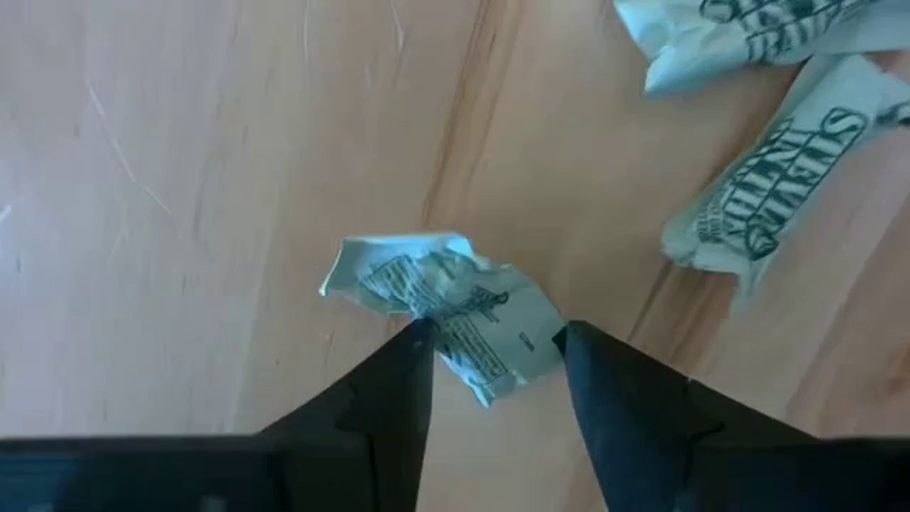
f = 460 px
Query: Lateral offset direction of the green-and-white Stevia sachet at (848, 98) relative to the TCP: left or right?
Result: right
